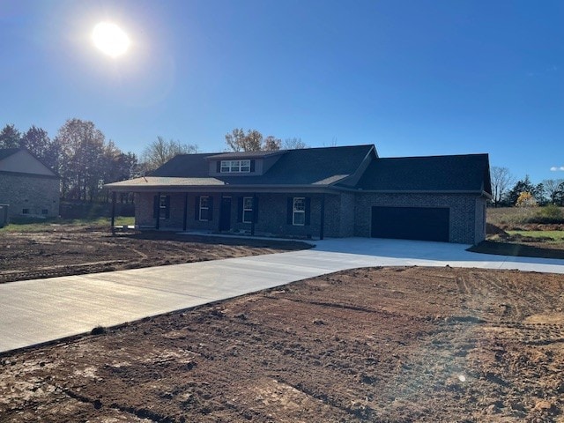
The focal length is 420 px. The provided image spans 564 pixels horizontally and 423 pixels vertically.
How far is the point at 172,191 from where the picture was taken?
24.7 metres

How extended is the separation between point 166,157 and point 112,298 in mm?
48981

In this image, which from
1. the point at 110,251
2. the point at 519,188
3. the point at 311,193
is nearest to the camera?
the point at 110,251

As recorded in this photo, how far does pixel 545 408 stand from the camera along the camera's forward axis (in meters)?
3.48

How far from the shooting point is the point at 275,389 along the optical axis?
378 cm

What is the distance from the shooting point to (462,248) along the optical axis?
18.5 metres

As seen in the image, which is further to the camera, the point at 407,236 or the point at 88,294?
the point at 407,236

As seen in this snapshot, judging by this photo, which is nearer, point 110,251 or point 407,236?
point 110,251

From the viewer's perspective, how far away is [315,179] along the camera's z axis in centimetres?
2141

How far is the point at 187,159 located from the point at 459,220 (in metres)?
19.1

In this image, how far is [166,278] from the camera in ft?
30.2

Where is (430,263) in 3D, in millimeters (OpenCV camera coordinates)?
(4723, 1640, 13414)

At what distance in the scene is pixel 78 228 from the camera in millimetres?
25062

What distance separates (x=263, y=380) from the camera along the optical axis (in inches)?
156

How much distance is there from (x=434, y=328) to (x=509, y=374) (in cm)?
166

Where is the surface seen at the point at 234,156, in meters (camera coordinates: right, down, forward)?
(-2.83, -3.31, 25.36)

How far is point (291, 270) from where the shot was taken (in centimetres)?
1108

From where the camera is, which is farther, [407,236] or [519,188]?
[519,188]

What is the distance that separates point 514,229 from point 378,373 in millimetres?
37526

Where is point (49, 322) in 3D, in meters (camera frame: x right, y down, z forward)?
(-3.05, 1.45, 5.54)

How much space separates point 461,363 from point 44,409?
3970mm

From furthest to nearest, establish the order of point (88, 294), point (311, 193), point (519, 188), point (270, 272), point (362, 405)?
point (519, 188) → point (311, 193) → point (270, 272) → point (88, 294) → point (362, 405)

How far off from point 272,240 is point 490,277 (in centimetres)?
1099
